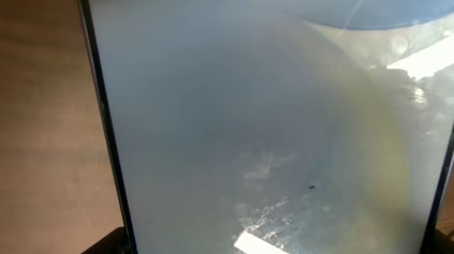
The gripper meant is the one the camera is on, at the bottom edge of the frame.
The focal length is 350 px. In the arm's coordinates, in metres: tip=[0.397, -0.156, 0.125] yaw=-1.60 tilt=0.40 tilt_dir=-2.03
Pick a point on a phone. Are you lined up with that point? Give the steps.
Phone: pixel (286, 44)
Spot straight below the gripper: (263, 249)
Gap right in the picture ≈ 0.004 m
Gap up in the picture ≈ 0.058 m
Picture right, in the arm's axes = (cos(yaw), sin(yaw)) = (cos(-1.60), sin(-1.60)) = (-0.029, -1.000)
Picture up, in the arm's axes = (-sin(yaw), cos(yaw)) = (1.000, -0.029)
Move = gap right * picture right + gap up * picture up = 0.004 * (-0.029, -1.000) + 0.058 * (1.000, -0.029) = (0.058, -0.006) m
New position = tip + move = (0.397, -0.156) + (0.058, -0.006) = (0.455, -0.162) m
Distance to move = sqrt(0.058^2 + (-0.006)^2) = 0.058 m
Lined up (within 0.02 m)? 0.058 >= 0.02, so no
